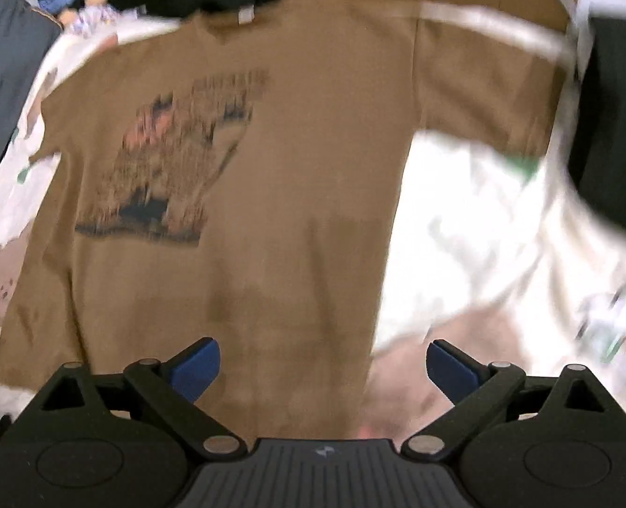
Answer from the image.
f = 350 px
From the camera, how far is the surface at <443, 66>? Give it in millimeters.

334 mm

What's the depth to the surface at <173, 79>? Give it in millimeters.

449 mm

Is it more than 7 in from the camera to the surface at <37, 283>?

yes

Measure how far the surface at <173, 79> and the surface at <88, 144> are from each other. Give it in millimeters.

163 mm

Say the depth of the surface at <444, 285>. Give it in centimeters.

25.2 cm

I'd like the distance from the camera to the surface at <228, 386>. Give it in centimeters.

25.5 cm

